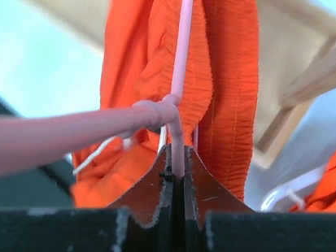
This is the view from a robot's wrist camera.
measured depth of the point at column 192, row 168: 4.3 in
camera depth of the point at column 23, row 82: 21.0 in
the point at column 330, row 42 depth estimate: 17.9 in
